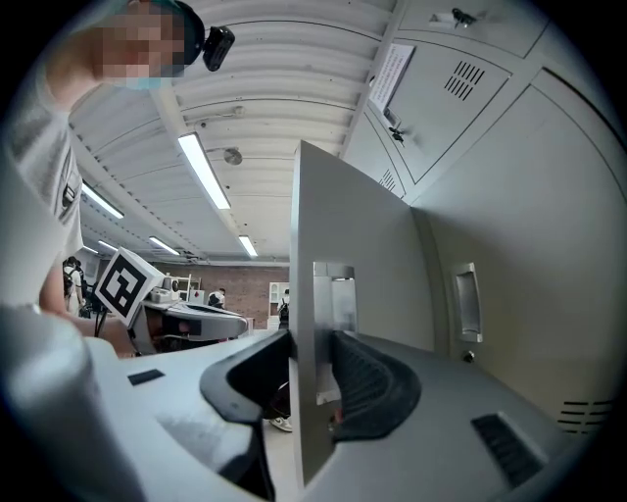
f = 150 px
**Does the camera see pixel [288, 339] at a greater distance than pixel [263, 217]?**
No

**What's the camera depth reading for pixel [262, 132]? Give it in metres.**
Approx. 1.29 metres

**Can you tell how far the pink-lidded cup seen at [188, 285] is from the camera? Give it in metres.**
Not visible

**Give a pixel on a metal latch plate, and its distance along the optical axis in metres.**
[333, 294], 0.11 metres

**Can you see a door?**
Yes

